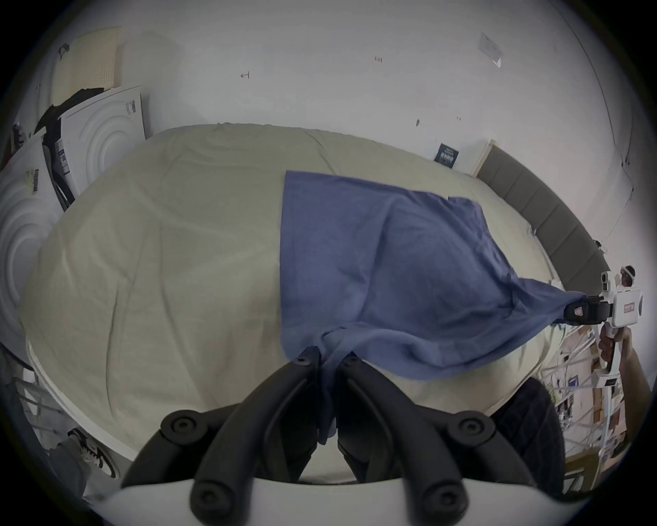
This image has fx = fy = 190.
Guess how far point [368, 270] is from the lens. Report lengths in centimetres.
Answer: 27.8
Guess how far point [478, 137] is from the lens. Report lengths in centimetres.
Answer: 89.7
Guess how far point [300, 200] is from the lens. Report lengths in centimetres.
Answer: 35.4
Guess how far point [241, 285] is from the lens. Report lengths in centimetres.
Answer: 22.6
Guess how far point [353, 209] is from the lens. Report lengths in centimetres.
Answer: 36.7
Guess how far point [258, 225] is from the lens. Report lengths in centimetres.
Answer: 29.4
